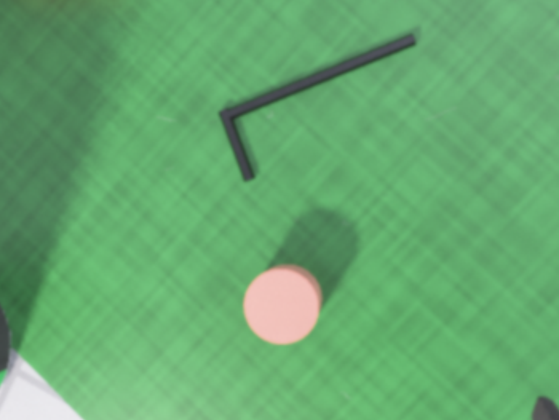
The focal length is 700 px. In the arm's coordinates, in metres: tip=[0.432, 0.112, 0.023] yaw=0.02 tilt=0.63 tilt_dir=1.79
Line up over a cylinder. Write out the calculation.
Cylinder: pixel (283, 304)
Where the gripper would land if it went straight down: (301, 315)
Error right in the image ≈ -0.007 m
Error up in the image ≈ 0.004 m
Image right, in the arm's axes = (cos(yaw), sin(yaw)) = (cos(0.02), sin(0.02)) = (1.000, 0.020)
Image up, in the arm's axes = (-sin(yaw), cos(yaw)) = (-0.020, 1.000)
Move = error right × image right + error up × image up = -0.007 × (1.000, 0.020) + 0.004 × (-0.020, 1.000) = (-0.007, 0.004) m
Goal = tip + move = (0.432, 0.112) + (-0.007, 0.004) = (0.425, 0.116) m
Distance to move = √((-0.007)² + 0.004²) = 0.008 m
Already lined up (within 0.02 m)? 0.008 < 0.02, so yes
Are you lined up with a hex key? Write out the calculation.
Hex key: pixel (297, 88)
Where the gripper would land if it went straight down: (301, 315)
Error right in the image ≈ -0.004 m
Error up in the image ≈ 0.086 m
Image right, in the arm's axes = (cos(yaw), sin(yaw)) = (cos(0.02), sin(0.02)) = (1.000, 0.020)
Image up, in the arm's axes = (-sin(yaw), cos(yaw)) = (-0.020, 1.000)
Move = error right × image right + error up × image up = -0.004 × (1.000, 0.020) + 0.086 × (-0.020, 1.000) = (-0.006, 0.086) m
Goal = tip + move = (0.432, 0.112) + (-0.006, 0.086) = (0.426, 0.198) m
Distance to move = √((-0.006)² + 0.086²) = 0.086 m
Lined up (within 0.02 m)? 0.086 ≥ 0.02, so no
